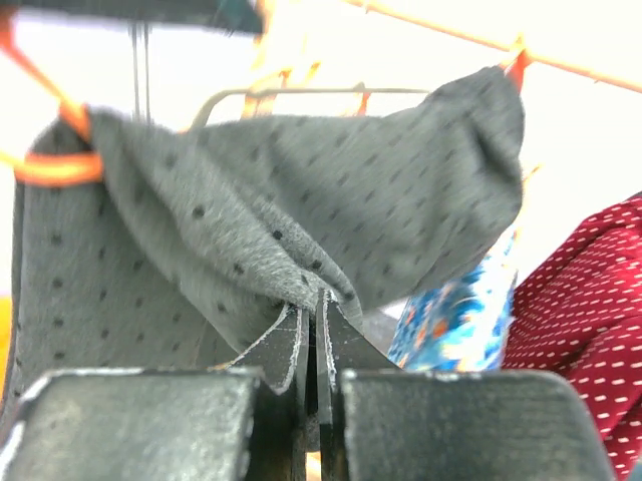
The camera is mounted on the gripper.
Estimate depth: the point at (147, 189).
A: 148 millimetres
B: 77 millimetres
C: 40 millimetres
A: 148 millimetres
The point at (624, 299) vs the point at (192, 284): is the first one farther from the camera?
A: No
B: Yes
B: Yes
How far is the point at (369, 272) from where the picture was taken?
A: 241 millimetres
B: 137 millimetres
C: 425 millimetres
A: 241 millimetres
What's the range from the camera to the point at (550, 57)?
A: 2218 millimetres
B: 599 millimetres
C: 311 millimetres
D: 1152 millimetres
C: 311 millimetres
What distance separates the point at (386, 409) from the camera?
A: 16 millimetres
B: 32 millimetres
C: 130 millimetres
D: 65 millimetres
B: 32 millimetres
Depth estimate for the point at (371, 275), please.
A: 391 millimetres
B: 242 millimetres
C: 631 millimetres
B: 242 millimetres
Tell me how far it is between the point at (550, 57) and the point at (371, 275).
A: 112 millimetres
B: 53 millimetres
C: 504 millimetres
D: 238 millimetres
D: 238 millimetres
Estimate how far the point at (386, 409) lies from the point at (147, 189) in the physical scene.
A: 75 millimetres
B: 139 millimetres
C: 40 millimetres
B: 139 millimetres
